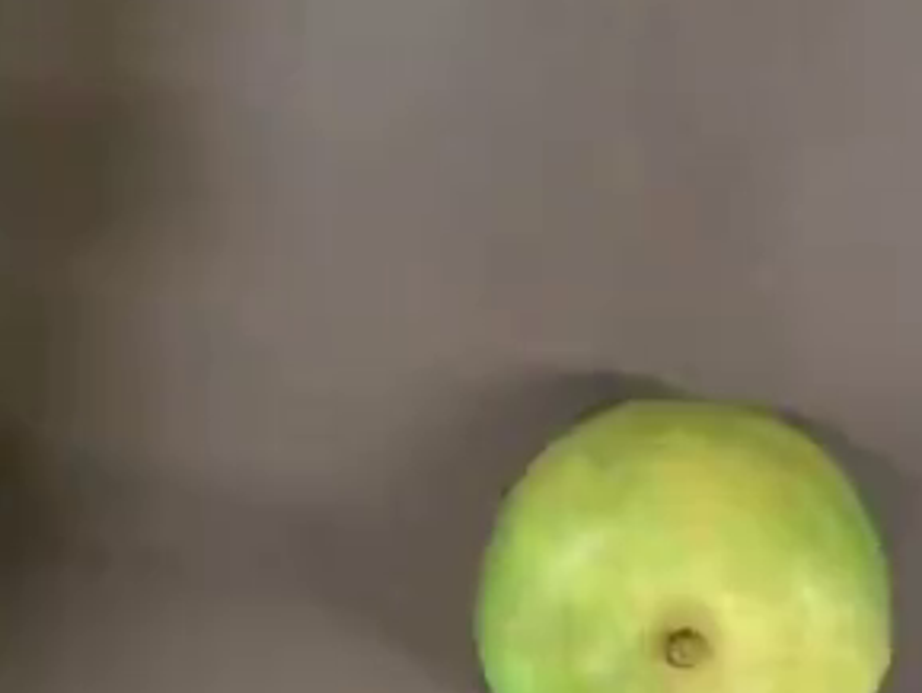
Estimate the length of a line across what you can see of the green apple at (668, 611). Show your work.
Actual size ≈ 7.6 cm
Opposite edges: (476, 611), (888, 611)
Size in the image = 888 - 476 = 412 px
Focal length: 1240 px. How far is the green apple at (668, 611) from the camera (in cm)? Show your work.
Depth = focal length * actual size / size in the image = 1240 * 7.6 / 412 = 22.9 cm
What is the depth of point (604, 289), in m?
0.270
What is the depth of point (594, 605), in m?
0.216
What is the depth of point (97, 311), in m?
0.270
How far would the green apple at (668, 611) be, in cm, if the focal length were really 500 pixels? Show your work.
Depth = focal length * actual size / size in the image = 500 * 7.6 / 412 = 9.2 cm
